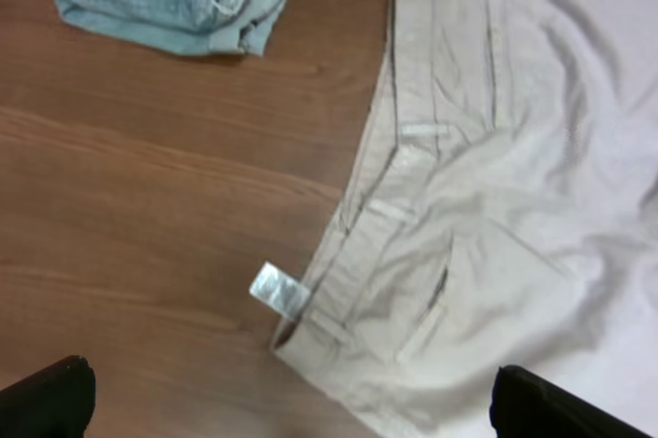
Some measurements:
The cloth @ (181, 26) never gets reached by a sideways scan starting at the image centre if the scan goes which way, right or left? right
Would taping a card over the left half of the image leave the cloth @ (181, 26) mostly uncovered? no
